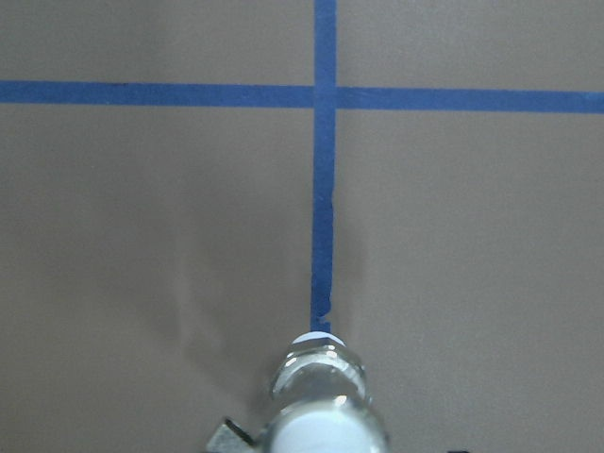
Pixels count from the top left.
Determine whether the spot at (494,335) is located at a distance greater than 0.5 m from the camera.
No

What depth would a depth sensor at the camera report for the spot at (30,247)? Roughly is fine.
0.20 m

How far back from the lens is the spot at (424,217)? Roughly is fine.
0.21 m

